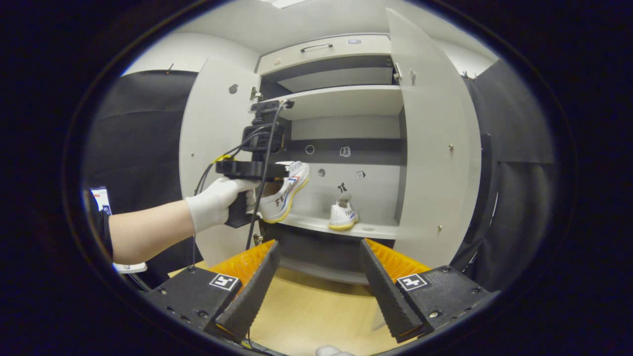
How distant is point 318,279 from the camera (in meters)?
0.550

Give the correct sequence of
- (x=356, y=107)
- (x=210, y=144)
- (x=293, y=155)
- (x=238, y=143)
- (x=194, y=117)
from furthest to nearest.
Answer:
(x=293, y=155) > (x=356, y=107) > (x=238, y=143) > (x=210, y=144) > (x=194, y=117)

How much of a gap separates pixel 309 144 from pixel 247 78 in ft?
1.444

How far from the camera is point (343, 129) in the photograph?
2.157 feet

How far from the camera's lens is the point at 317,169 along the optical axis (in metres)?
0.724

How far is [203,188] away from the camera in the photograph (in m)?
0.330

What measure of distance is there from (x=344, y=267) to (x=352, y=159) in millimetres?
495

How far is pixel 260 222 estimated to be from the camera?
544mm

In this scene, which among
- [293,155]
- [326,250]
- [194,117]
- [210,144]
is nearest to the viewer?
[194,117]

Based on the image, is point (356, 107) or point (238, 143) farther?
point (356, 107)

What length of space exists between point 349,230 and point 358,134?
452 millimetres

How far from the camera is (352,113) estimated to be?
0.594m

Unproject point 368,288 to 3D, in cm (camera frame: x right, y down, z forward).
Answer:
(19.8, 47.9, 47.0)

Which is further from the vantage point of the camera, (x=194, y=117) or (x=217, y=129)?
(x=217, y=129)

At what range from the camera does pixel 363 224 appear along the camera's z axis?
497 millimetres

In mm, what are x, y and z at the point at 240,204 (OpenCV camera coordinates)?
(-125, 42, 229)

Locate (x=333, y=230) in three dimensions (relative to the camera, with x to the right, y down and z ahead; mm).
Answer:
(42, 157, 434)

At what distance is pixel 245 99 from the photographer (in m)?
0.417

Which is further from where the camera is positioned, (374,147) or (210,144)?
(374,147)

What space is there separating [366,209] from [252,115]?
0.624 metres

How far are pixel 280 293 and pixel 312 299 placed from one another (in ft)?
0.415

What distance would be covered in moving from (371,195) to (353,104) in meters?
0.425

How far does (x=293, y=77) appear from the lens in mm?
510
